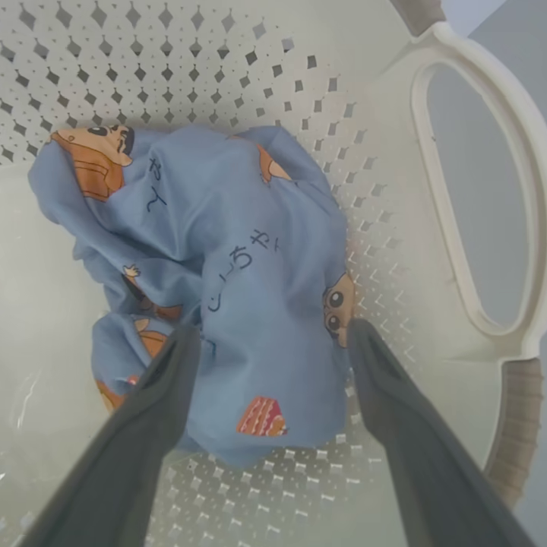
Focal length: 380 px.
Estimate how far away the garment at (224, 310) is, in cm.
14.8
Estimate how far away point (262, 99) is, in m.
0.17
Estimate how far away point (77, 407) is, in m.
0.19
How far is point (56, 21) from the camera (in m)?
0.13
